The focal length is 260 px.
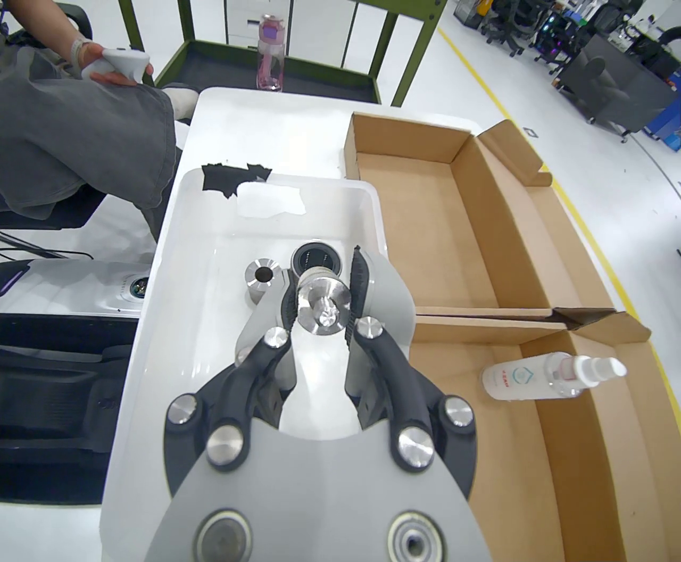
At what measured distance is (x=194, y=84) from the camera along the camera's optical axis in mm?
750

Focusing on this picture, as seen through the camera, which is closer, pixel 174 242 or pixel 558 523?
pixel 174 242

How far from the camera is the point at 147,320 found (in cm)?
17.7

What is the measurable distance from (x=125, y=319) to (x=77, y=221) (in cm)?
20.7

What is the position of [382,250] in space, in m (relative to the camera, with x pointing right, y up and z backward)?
(0.046, 0.018, -0.241)

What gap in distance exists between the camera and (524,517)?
23.3 cm

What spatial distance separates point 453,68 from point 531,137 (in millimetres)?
1011

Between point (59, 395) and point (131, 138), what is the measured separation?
501 mm

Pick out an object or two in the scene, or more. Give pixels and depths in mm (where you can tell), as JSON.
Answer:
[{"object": "small cylinder", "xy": [261, 277], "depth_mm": 269}, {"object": "spray bottle", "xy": [537, 375], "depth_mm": 221}, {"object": "dark-cored bearing", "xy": [313, 260]}]

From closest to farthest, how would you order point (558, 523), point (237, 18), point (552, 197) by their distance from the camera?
point (558, 523) < point (552, 197) < point (237, 18)

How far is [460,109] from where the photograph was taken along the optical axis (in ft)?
6.250

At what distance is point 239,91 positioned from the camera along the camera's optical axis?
47.5 cm

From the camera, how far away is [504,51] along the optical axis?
2954mm

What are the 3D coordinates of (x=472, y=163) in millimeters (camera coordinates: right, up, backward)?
(233, 178, -416)

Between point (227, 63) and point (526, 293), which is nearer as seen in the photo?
point (526, 293)

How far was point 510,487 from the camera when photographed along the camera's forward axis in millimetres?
244

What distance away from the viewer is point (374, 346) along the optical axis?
8.2 cm

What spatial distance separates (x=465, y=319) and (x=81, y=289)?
26.34 inches
